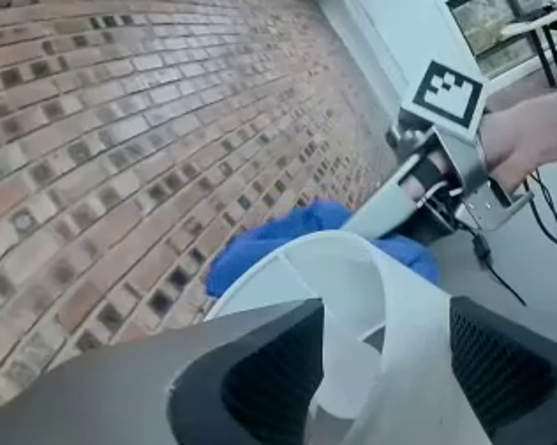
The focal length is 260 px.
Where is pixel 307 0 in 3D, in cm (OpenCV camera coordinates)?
(14.2, -239.1, 233.4)

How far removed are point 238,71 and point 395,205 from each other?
46.67 inches

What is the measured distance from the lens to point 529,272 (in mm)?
331

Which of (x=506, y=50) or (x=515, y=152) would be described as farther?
(x=506, y=50)

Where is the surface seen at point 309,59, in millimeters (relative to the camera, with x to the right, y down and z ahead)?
(166, -1216, 1782)

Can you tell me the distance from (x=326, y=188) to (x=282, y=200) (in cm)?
35.4

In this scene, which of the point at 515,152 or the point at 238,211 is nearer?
the point at 515,152

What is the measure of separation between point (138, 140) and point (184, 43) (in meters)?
0.500

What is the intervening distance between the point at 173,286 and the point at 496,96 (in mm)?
3596

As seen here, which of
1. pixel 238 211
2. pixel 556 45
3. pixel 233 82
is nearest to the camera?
pixel 238 211

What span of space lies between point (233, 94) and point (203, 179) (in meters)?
0.445

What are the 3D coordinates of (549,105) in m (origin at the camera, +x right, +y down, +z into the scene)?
(0.214, -0.089, 0.126)

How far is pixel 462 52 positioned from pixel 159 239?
11.624 feet

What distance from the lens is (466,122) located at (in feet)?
0.501

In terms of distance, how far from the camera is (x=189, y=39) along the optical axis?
3.128 feet

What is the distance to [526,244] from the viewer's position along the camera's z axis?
0.365m

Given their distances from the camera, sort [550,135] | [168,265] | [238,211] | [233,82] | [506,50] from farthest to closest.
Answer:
1. [506,50]
2. [233,82]
3. [238,211]
4. [168,265]
5. [550,135]

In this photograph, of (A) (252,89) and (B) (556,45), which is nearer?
(A) (252,89)

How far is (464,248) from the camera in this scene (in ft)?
1.602

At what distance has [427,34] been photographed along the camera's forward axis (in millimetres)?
2279

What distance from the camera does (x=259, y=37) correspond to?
1.356 metres

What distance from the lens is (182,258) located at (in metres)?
0.718

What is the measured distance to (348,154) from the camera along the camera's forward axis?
1.669 m
